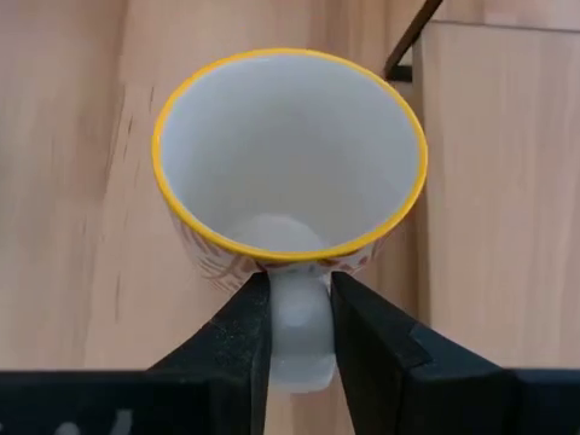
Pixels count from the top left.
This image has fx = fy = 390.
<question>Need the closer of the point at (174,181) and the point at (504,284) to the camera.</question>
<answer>the point at (174,181)</answer>
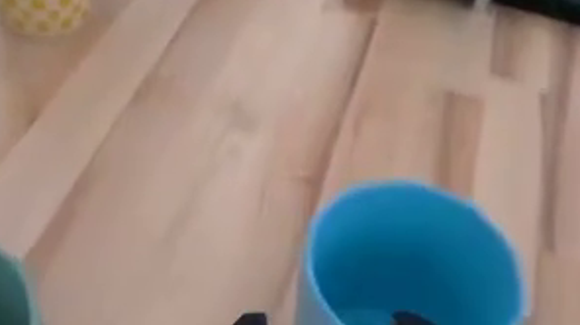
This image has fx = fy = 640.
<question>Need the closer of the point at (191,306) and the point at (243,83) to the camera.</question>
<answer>the point at (191,306)</answer>
